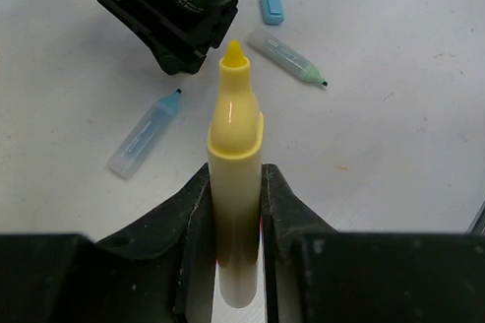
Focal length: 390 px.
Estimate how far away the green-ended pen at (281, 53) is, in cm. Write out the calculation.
Real size ≈ 10.4 cm
Endpoints: (251, 33), (326, 84)
Size in pixels = √((326 - 251)² + (84 - 33)²) = 91 px
Depth = focal length × real size / size in pixels = 390 × 10.4 / 91 = 44.6 cm
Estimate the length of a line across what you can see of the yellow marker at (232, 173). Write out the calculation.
Real size ≈ 1.4 cm
Endpoints: (209, 173), (260, 175)
Size in pixels = √((260 - 209)² + (175 - 173)²) = 51 px
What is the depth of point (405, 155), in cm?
42.8
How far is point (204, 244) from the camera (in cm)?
10.2
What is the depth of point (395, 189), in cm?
40.9
